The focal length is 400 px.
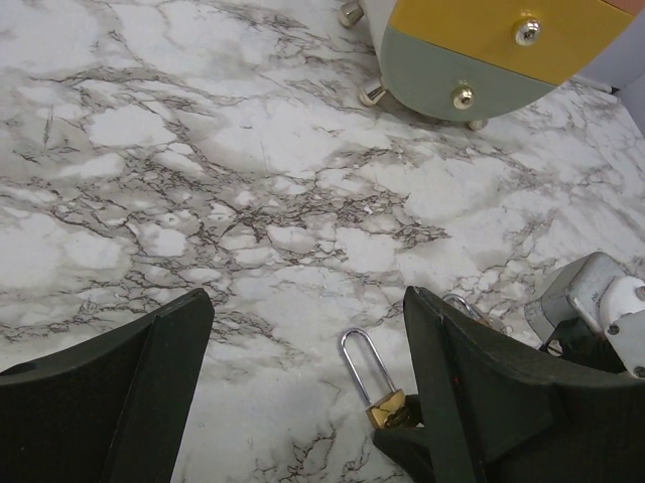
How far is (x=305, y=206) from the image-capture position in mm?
328

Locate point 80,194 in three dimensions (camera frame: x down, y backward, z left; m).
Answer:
(-0.034, -0.257, 0.162)

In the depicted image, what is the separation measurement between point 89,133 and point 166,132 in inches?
2.08

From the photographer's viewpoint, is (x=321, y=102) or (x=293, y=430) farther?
(x=321, y=102)

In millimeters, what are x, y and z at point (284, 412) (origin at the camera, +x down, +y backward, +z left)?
(106, -252, 27)

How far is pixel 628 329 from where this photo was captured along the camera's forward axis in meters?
0.133

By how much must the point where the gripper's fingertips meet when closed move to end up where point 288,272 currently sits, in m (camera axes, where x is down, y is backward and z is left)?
(0.000, -0.147, 0.021)

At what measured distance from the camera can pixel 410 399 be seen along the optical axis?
10.83 inches

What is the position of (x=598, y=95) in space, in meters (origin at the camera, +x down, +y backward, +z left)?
(-0.278, -0.714, -0.497)

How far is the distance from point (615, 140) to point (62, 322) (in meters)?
0.802

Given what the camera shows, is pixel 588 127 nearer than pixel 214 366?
No

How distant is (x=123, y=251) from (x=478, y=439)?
24.0 cm

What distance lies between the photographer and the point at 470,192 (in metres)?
0.429

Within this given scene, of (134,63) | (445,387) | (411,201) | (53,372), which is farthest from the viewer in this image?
(411,201)

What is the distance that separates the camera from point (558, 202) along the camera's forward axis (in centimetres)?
49.6

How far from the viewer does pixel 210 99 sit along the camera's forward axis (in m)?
0.336

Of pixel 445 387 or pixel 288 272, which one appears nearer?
pixel 445 387

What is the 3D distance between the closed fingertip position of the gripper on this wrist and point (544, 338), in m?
0.094

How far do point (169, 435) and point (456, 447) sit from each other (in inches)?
2.98

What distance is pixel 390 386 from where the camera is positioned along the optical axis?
0.948 ft

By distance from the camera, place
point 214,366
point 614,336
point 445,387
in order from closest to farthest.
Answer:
point 445,387 < point 614,336 < point 214,366

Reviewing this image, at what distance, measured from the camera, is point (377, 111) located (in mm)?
424

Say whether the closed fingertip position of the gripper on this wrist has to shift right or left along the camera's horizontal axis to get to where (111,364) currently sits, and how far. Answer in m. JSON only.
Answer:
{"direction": "left", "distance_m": 0.036}

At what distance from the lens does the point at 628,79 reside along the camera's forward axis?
0.774 m

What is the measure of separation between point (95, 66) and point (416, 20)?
0.257m

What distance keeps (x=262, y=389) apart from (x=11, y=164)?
8.42 inches

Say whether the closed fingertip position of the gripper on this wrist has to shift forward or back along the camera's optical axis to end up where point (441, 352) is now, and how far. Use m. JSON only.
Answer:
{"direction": "back", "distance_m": 0.046}
